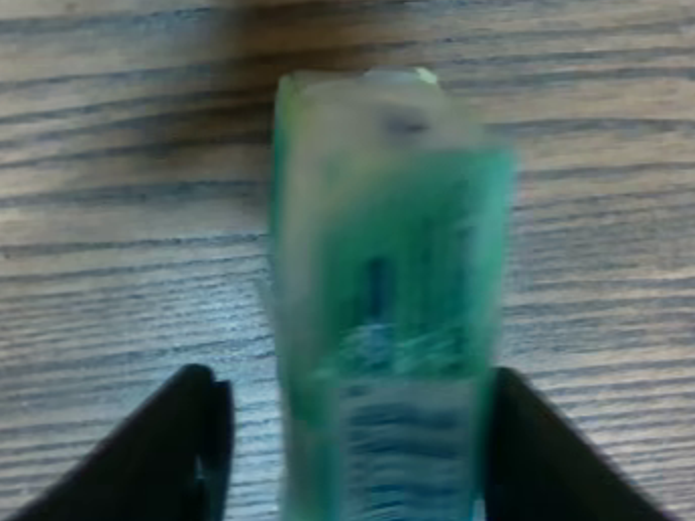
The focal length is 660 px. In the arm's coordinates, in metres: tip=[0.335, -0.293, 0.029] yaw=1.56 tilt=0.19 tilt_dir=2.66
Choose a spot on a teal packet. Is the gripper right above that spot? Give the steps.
Teal packet: pixel (386, 388)
Spot straight below the gripper: (335, 403)
Gap right in the image ≈ 0.005 m
Gap up in the image ≈ 0.013 m
Image right, in the arm's axes = (cos(yaw), sin(yaw)) = (cos(1.56), sin(1.56)) = (0.011, 1.000)
Image up, in the arm's axes = (-sin(yaw), cos(yaw)) = (-1.000, 0.011)
Move = gap right · image right + gap up · image up = 0.005 · (0.011, 1.000) + 0.013 · (-1.000, 0.011) = (-0.013, 0.005) m
Goal = tip + move = (0.335, -0.293) + (-0.013, 0.005) = (0.322, -0.288) m
Length of the move = √((-0.013)² + 0.005²) = 0.014 m
Lined up (within 0.02 m)? 0.014 < 0.02, so yes
